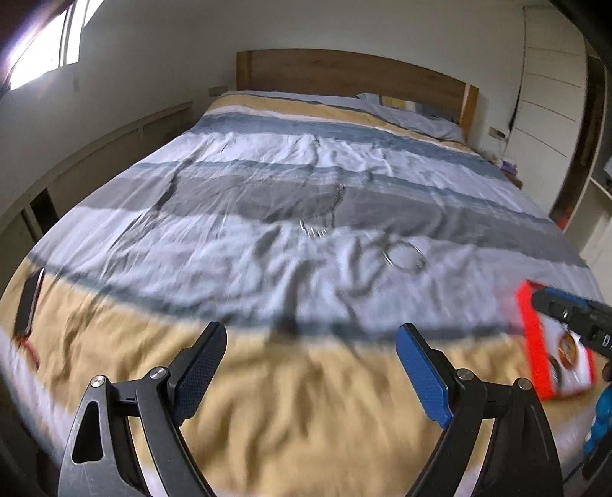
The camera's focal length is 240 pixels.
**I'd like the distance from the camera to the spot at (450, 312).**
27.0 centimeters

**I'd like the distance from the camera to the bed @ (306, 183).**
49.1 centimeters

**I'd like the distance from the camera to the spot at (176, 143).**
70.4 centimeters

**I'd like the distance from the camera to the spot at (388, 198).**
47.9 centimeters

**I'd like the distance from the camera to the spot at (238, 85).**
136.7 centimeters

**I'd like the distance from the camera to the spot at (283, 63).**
124.9 centimeters

